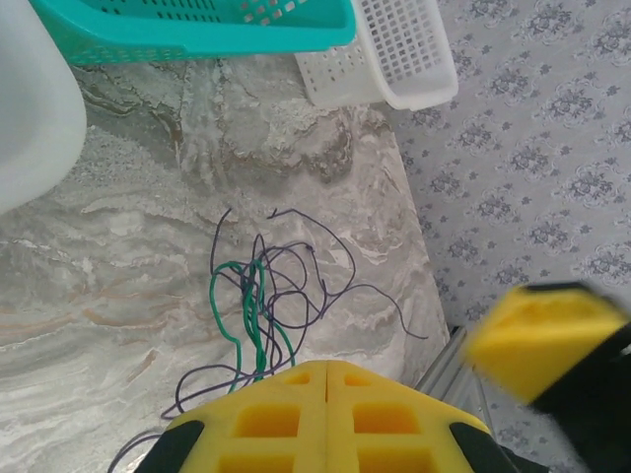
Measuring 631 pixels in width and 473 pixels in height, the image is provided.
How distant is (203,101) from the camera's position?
0.320 meters

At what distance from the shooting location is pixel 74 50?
0.645 ft

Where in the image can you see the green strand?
[250,315]

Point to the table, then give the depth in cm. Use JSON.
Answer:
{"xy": [118, 256], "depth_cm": 24.5}

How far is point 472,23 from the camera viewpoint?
0.565 m

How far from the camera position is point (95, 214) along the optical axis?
238 millimetres

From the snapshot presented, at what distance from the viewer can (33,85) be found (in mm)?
133

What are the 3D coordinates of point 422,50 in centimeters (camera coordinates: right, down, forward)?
(14.5, -26.4, 54.4)

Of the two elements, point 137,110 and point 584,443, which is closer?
point 584,443

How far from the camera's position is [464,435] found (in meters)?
0.060

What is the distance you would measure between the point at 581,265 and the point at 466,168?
0.715 ft

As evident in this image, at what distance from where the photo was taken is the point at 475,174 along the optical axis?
61.3cm

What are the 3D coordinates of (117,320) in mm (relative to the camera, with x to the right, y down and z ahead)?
(-125, 52, 237)

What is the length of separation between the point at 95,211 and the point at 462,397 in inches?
23.34

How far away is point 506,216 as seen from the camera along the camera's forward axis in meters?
0.602

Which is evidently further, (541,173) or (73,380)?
(541,173)

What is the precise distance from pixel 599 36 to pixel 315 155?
40.2 cm

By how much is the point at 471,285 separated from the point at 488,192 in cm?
16.0

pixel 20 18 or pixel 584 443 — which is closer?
pixel 20 18
